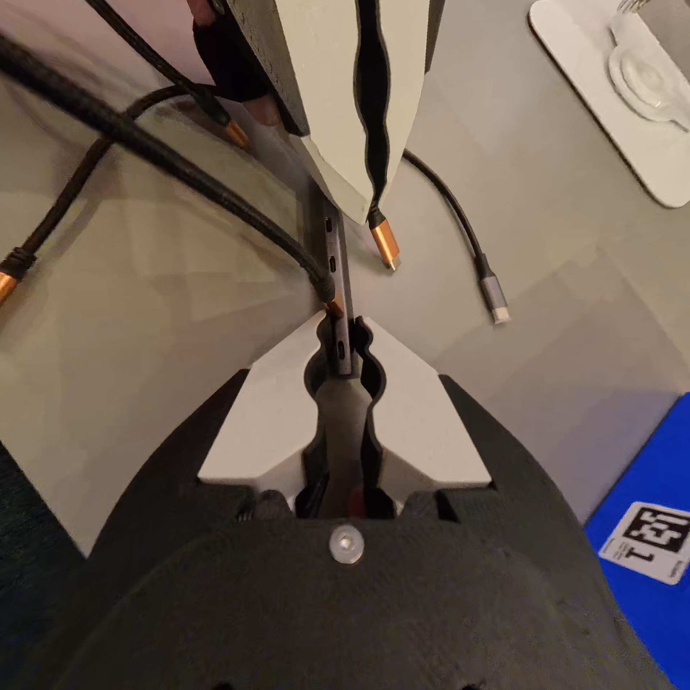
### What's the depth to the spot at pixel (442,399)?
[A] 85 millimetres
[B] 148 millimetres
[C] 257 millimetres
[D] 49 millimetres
A

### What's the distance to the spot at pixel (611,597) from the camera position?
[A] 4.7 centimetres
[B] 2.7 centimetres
A

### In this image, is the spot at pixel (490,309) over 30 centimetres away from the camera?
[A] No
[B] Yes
A

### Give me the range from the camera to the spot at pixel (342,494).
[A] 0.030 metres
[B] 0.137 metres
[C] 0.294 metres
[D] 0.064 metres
B

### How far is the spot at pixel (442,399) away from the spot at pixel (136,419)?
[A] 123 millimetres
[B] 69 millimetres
A

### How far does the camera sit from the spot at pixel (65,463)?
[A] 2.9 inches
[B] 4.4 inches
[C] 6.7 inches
B

